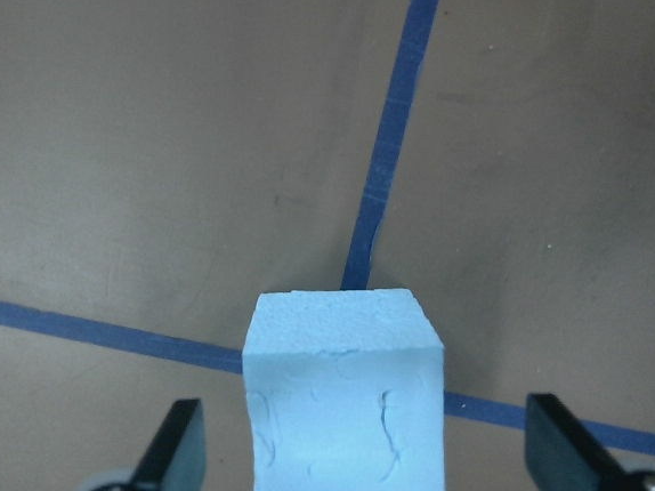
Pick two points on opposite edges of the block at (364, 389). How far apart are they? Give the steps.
True size: about 5.6 cm
Edges: (245, 389), (442, 389)
Size in the image = 442 - 245 = 197 px
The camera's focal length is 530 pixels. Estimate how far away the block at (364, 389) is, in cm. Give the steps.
Depth = focal length * true size / size in the image = 530 * 5.6 / 197 = 15.1 cm
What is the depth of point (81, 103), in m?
0.192
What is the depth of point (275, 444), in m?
0.153
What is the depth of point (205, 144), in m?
0.196
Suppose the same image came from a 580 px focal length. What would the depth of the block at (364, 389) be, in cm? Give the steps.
Depth = focal length * true size / size in the image = 580 * 5.6 / 197 = 16.5 cm
